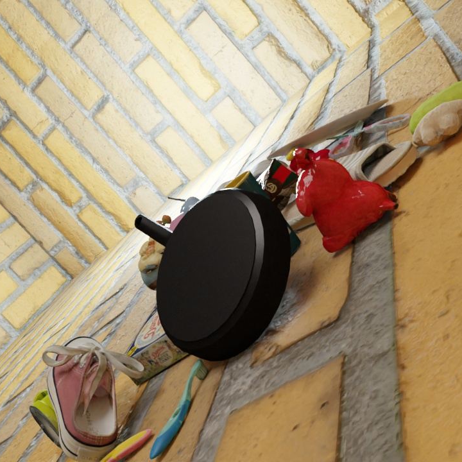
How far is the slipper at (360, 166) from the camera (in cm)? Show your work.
Edges: (282, 214), (416, 147)
Actual span parallel to the image plane ≈ 20.5 cm
Span in the image = √((416 - 282)² + (214 - 147)²) = 150 px
Focal length ≈ 590 px
Depth = focal length · actual span / span in the image = 590 · 20.5 / 150 = 80.6 cm
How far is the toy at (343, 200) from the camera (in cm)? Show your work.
Edges: (297, 148), (361, 232)
Actual span parallel to the image plane ≈ 11.8 cm
Span in the image = √((361 - 297)² + (232 - 148)²) = 106 px
Depth = focal length · actual span / span in the image = 590 · 11.8 / 106 = 65.7 cm
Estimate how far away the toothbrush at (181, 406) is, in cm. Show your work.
Edges: (203, 362), (153, 459)
Actual span parallel to the image plane ≈ 11.4 cm
Span in the image = √((203 - 153)² + (459 - 362)²) = 109 px
Depth = focal length · actual span / span in the image = 590 · 11.4 / 109 = 61.7 cm
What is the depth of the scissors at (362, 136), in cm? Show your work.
Edges: (328, 154), (409, 114)
Actual span parallel to the image plane ≈ 14.5 cm
Span in the image = √((409 - 328)² + (154 - 114)²) = 90 px
Depth = focal length · actual span / span in the image = 590 · 14.5 / 90 = 95.1 cm
